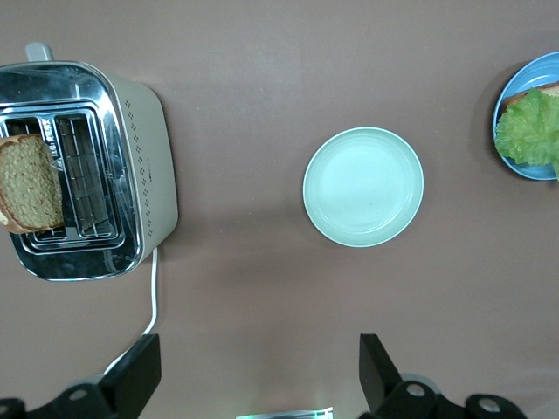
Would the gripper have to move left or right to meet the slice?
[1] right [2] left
2

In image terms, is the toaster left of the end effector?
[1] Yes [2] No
1

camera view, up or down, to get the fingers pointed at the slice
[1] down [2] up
2

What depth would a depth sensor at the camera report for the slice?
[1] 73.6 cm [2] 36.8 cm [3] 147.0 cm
2

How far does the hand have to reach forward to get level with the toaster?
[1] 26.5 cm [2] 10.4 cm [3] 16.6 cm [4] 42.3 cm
1

